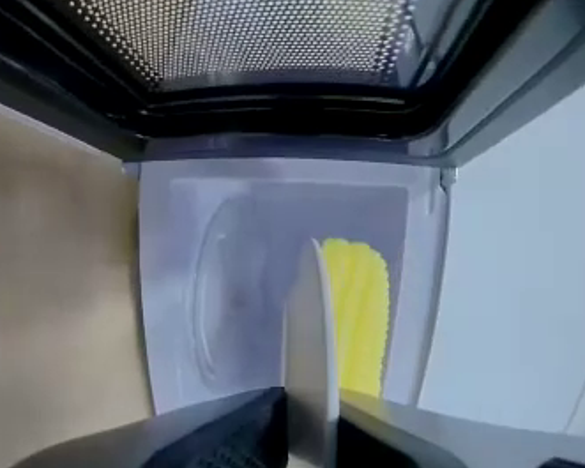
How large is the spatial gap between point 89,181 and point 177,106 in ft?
0.279

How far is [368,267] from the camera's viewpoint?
125 millimetres

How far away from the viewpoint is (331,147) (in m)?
0.136

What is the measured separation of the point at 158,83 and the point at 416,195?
15.9 cm

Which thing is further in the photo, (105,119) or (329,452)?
(105,119)

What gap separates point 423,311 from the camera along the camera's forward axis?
0.542ft

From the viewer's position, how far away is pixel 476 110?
0.086 m

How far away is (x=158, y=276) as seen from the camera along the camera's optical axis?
18.9 centimetres

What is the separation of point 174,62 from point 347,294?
0.130 meters

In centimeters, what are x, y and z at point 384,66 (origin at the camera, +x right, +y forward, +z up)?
(3.7, 9.7, 6.8)

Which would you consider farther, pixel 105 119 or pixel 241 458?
pixel 105 119

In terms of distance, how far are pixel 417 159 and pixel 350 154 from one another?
1.47 inches

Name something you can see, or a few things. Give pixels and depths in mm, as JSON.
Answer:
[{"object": "corn", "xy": [359, 311], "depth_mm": 121}, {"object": "plate", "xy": [306, 375], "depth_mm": 90}]

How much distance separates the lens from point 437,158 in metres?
0.132

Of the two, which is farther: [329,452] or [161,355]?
[161,355]

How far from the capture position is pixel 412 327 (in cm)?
16.6

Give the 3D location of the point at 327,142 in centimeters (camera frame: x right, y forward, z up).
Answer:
(1.8, 13.0, 4.6)

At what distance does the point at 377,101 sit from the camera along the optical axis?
114 millimetres
